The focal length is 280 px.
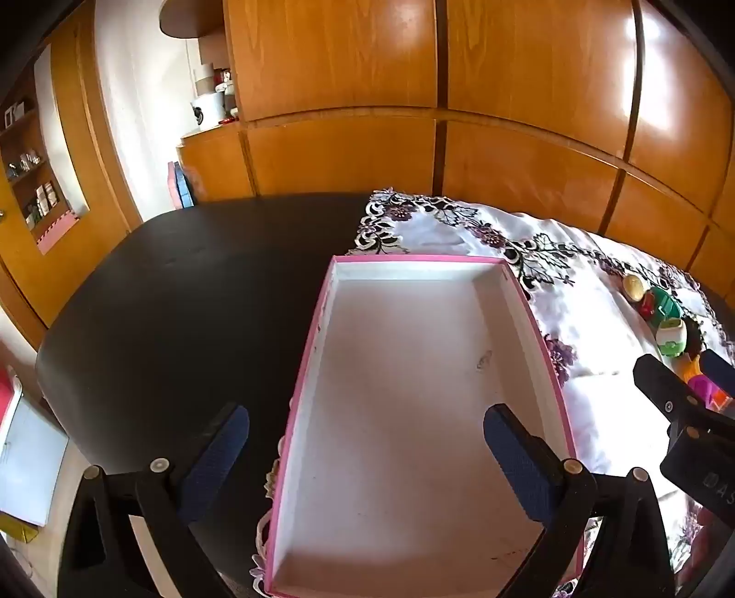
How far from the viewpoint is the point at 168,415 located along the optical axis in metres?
0.208

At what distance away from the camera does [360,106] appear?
38.8 centimetres

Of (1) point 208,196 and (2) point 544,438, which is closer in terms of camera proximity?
(2) point 544,438

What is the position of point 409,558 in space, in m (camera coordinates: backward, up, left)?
(-0.128, -0.147, -0.028)

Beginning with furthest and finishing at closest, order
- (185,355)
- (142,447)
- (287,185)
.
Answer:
(287,185), (185,355), (142,447)

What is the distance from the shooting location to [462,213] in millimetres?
406

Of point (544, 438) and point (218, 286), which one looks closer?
point (544, 438)

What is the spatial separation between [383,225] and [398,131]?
0.659ft

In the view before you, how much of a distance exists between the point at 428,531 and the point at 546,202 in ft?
1.856

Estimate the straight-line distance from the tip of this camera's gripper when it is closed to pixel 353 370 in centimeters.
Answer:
9.8

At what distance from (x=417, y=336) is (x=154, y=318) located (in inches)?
13.08

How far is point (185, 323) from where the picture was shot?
0.946ft

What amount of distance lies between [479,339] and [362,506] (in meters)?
0.170

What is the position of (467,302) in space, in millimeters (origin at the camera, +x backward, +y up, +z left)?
(-271, 19, -103)

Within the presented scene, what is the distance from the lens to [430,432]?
188mm

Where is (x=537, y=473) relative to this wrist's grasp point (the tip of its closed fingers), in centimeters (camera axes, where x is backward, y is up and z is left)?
(6.8, -0.9, -5.1)

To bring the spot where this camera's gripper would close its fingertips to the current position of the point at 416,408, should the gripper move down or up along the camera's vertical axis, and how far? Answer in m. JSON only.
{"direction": "down", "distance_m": 0.030}

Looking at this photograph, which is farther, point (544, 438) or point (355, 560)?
point (544, 438)

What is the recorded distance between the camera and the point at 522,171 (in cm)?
40.6

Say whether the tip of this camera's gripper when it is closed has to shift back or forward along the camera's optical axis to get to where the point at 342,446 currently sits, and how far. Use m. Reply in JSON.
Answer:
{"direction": "forward", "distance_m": 0.055}

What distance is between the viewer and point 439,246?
342 mm

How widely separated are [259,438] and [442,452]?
0.137 meters

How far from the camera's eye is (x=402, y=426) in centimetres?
19.3

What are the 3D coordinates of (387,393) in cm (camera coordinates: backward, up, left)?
(-21.2, -5.5, -1.8)

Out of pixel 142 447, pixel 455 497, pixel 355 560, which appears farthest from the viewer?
pixel 142 447

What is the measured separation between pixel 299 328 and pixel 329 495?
6.22 inches

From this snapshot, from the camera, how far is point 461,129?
0.381 meters
